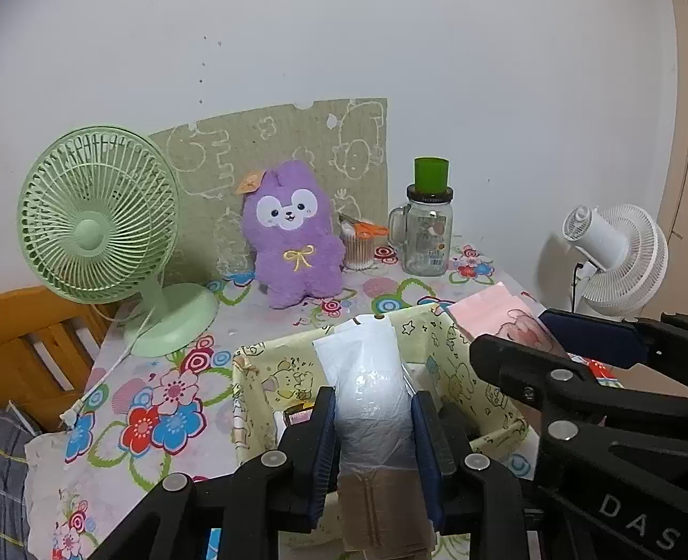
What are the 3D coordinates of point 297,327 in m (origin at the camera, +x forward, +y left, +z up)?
(0.445, 0.064, -0.064)

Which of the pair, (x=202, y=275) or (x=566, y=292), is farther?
(x=566, y=292)

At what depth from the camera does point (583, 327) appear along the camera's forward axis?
0.114 meters

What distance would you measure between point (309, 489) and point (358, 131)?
0.545 meters

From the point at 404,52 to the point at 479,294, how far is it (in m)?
0.510

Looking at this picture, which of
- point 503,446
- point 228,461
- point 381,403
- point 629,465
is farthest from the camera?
point 228,461

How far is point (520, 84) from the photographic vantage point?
520 millimetres

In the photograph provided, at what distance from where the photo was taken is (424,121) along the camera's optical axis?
20.99 inches

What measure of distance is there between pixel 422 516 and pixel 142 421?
0.369m

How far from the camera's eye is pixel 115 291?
33.0 centimetres

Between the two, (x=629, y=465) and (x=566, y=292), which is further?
(x=566, y=292)

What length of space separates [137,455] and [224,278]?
357 mm

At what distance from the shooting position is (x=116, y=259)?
11.84 inches

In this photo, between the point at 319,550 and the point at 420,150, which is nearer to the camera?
the point at 319,550

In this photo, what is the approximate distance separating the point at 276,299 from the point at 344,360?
0.373 m

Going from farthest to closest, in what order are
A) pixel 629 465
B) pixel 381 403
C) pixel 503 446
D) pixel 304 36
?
pixel 304 36 > pixel 503 446 > pixel 381 403 > pixel 629 465

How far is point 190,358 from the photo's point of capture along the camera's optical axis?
1.331 feet

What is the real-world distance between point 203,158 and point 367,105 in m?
0.281

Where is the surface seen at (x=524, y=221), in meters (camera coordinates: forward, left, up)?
(0.694, -0.426, 0.149)

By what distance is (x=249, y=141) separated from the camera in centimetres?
48.3

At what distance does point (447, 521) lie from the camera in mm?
55

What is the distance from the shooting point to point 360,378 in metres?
0.109

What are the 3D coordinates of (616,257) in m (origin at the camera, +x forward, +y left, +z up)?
(0.553, -0.607, 0.069)
